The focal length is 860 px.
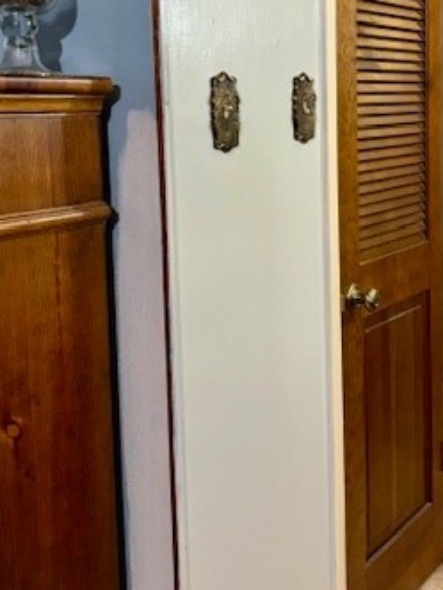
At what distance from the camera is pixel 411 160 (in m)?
2.25

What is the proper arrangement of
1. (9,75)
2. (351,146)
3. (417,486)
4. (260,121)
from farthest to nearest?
1. (417,486)
2. (351,146)
3. (260,121)
4. (9,75)

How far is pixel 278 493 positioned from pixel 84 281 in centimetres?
65

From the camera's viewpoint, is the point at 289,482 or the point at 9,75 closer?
the point at 9,75

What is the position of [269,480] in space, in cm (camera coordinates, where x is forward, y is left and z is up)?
(181, -10, -38)

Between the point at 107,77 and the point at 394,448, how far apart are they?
1307mm

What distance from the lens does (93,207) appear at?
150 centimetres

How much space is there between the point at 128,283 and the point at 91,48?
0.43m

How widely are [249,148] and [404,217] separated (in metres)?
0.75

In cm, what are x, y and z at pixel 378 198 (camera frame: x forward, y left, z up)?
(212, -39, 24)

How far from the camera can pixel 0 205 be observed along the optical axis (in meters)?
1.36

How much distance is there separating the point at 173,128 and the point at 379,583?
1397 mm

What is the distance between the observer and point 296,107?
1742mm

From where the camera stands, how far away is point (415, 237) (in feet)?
7.59

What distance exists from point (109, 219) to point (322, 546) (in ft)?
3.10

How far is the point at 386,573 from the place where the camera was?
90.7 inches

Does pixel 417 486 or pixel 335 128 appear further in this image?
pixel 417 486

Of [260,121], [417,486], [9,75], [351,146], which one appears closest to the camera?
[9,75]

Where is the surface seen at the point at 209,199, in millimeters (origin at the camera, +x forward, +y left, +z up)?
(1552, 23, 174)

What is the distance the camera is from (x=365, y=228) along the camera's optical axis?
6.83ft

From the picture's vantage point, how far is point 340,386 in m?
2.01

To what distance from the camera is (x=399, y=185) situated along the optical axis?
7.24 ft

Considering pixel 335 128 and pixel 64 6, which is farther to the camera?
pixel 335 128
